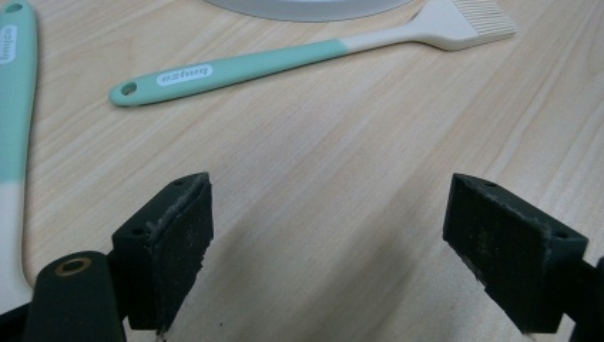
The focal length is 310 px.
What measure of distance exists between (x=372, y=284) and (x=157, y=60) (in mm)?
139

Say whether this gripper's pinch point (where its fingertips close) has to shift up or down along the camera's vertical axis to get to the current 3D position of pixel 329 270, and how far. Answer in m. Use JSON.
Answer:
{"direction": "down", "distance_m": 0.029}

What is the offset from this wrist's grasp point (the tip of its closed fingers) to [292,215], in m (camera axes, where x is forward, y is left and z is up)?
(0.006, 0.014, -0.011)

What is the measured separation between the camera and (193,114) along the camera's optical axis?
0.446 feet

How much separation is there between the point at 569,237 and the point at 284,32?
144mm

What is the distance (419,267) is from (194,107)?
0.113 m

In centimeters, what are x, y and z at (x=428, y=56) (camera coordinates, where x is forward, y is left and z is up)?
(15.6, -6.5, 5.8)

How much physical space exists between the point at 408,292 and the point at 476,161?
6.4 centimetres

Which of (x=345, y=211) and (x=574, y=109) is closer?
(x=345, y=211)

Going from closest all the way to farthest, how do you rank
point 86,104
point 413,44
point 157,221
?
point 157,221 → point 86,104 → point 413,44

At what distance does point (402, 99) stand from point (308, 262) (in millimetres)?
87

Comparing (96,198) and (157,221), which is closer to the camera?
(157,221)

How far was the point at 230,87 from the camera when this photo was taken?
143 millimetres

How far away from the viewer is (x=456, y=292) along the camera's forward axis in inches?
4.30

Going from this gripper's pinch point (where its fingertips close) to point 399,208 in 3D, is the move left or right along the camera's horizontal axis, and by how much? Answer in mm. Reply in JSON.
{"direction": "right", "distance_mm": 28}

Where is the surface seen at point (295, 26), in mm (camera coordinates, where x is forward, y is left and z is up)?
(161, 3, 75)

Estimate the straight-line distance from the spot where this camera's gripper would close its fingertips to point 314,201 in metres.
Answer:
0.012

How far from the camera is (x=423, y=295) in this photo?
108mm

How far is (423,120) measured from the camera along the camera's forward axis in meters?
0.139

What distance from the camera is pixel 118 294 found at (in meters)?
0.065

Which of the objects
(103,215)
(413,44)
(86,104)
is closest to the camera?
(103,215)

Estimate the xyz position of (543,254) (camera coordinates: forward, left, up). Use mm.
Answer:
(61, -49, -17)

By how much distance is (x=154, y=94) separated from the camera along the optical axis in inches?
5.19

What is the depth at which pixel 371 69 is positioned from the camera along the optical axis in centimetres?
15.1

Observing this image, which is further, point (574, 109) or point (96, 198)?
point (574, 109)

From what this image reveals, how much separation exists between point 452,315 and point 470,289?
1.2cm

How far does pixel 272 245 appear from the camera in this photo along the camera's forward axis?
113mm
